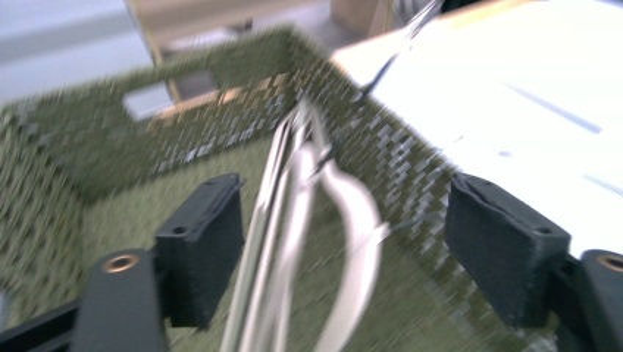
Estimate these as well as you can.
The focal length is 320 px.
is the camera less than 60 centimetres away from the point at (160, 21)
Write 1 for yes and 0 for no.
0
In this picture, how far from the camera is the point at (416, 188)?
21.3 centimetres
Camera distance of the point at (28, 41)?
102.8 centimetres
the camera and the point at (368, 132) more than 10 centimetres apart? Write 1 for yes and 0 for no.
1
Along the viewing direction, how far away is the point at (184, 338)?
23.3 centimetres
